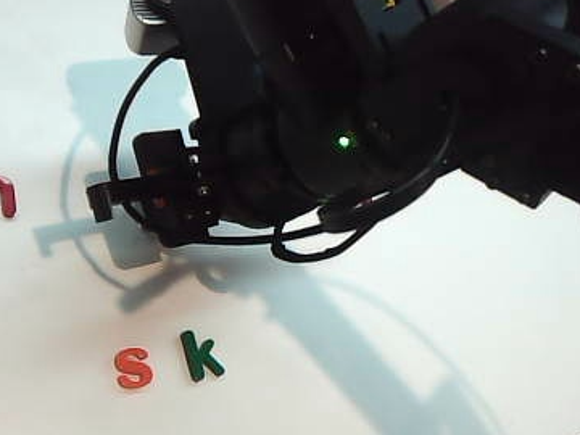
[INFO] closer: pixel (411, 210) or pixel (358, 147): Pixel (358, 147).
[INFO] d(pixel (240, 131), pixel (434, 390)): 0.270 m.
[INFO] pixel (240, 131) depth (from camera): 0.352 m.
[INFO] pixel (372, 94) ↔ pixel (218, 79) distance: 0.122 m.
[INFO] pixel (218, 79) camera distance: 0.374 m.
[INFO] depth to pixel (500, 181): 0.256 m.
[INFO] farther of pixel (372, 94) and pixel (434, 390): Pixel (434, 390).
